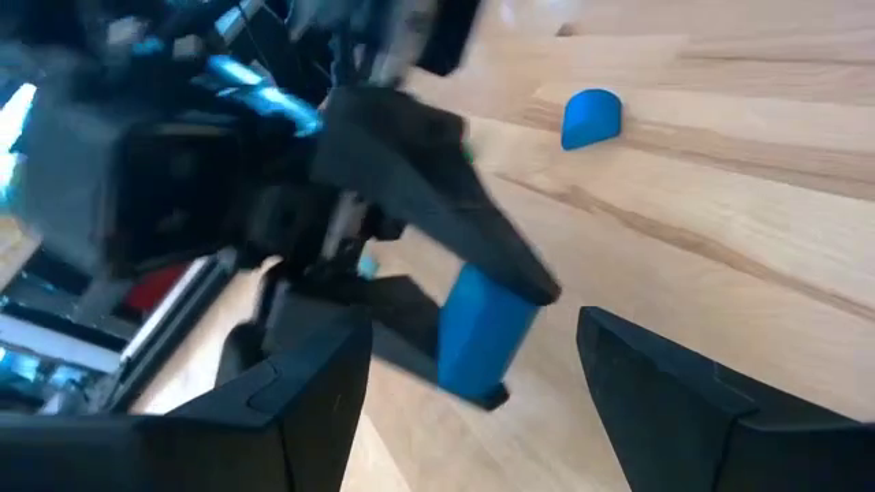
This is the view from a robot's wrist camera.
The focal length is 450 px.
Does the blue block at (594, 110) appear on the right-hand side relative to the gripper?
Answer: yes
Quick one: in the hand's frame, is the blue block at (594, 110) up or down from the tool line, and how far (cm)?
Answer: 4.3 cm up
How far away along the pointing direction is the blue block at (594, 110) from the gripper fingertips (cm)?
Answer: 19.9 cm
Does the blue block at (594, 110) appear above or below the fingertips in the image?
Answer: above
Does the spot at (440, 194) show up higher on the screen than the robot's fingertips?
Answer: yes
